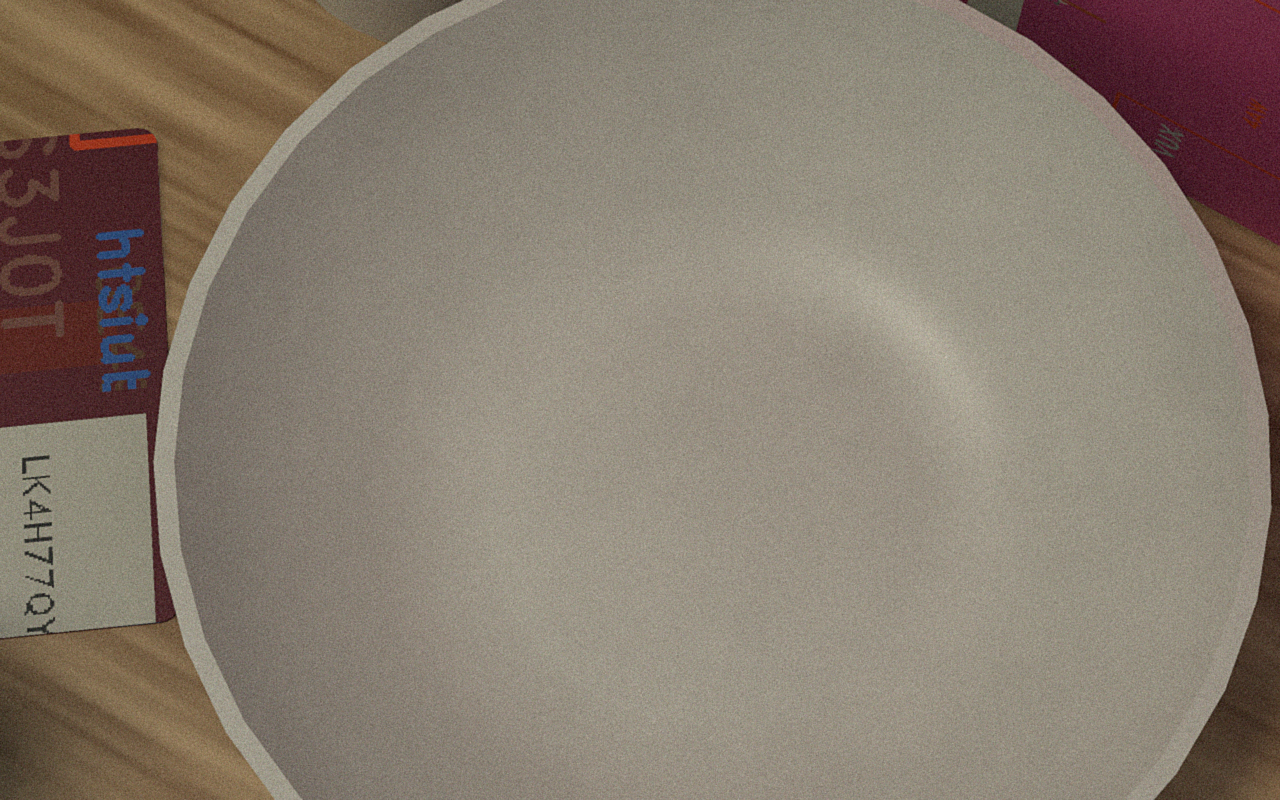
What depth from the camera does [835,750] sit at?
0.431 metres

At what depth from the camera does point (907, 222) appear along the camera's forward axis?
0.452 m

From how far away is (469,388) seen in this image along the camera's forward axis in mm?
451

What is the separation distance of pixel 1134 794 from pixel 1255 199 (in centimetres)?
11.1

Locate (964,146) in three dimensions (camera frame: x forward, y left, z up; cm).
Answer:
(44.5, -5.1, 4.0)

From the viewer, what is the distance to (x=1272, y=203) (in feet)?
1.481

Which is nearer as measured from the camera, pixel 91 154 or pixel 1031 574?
pixel 1031 574

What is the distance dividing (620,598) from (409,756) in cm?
4.4

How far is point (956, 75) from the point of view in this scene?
1.444 ft

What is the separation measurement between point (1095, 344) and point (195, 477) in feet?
0.458

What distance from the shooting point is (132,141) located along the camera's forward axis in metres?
0.470

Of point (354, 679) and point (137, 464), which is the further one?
point (137, 464)

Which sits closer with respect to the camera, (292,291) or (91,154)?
(292,291)

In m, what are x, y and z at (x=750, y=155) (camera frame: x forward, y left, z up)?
(0.455, -0.018, 0.040)

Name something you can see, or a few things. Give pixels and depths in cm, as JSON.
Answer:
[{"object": "bowl", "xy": [712, 420], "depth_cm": 44.9}]

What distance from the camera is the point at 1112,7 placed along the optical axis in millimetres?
428

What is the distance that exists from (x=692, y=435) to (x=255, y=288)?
7.4 cm

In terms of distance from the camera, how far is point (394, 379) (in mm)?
446
